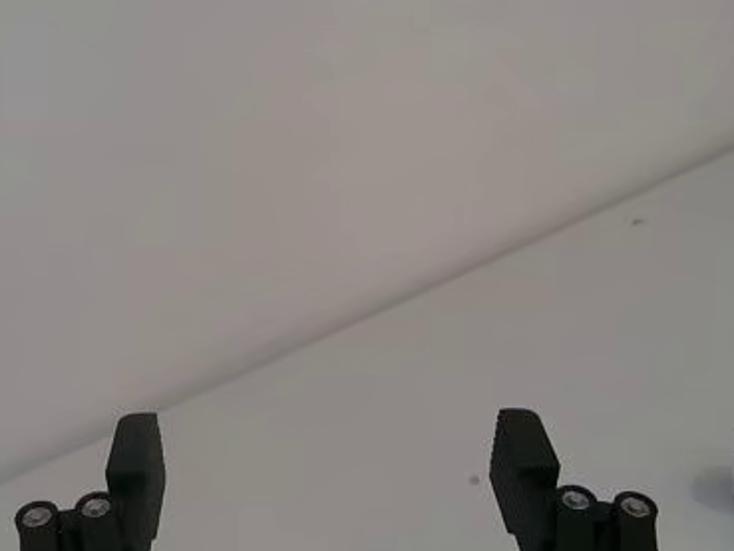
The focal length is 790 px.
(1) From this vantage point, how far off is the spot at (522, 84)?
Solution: 54.6 cm
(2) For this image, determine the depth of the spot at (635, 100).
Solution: 60.3 cm
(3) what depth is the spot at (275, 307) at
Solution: 48.3 cm
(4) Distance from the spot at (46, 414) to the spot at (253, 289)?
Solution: 14.2 cm
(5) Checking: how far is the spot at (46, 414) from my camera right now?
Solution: 43.7 cm
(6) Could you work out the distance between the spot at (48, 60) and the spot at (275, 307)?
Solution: 19.3 cm
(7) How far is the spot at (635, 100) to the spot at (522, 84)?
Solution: 10.9 cm
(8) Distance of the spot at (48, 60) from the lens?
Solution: 36.6 cm
